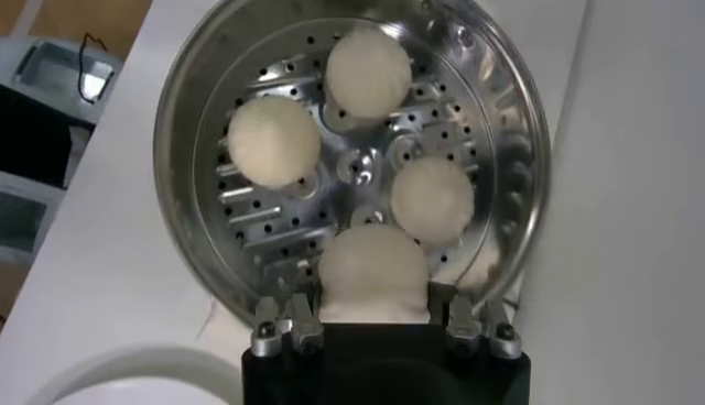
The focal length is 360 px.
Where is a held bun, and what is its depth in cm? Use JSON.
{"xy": [371, 272], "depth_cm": 23.1}
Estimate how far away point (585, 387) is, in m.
0.37
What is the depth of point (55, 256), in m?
0.41
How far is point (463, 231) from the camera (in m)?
0.34
